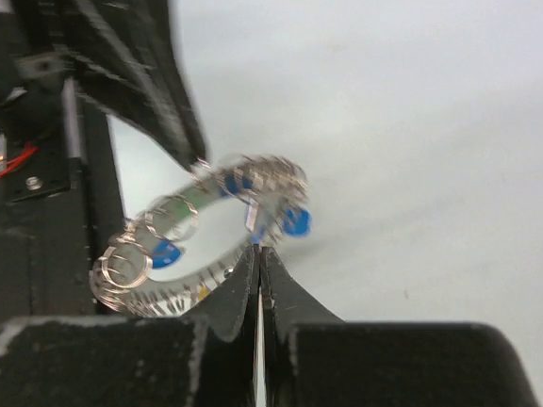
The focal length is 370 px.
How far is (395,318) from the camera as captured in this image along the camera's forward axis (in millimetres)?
347

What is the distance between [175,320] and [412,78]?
512 mm

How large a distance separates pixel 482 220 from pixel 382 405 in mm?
421

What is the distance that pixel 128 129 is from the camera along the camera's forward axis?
44.6 cm

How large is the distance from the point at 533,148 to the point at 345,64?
24.5 centimetres

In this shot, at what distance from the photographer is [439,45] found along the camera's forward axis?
504 mm

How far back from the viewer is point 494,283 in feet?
1.191

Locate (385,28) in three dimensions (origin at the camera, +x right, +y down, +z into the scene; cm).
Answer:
(15.7, -24.3, 51.7)

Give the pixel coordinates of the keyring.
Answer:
(151, 252)

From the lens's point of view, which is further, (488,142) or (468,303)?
(488,142)

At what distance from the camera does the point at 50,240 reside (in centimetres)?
37.6

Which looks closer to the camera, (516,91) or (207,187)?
(207,187)

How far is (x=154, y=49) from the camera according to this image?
0.156 metres

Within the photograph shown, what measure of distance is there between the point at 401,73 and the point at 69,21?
41.8 centimetres

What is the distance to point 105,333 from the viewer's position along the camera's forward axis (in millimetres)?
33

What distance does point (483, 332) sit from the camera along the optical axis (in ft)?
0.112

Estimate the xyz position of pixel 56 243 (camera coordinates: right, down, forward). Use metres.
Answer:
(-0.224, 0.042, 0.375)

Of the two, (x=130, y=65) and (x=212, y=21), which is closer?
(x=130, y=65)
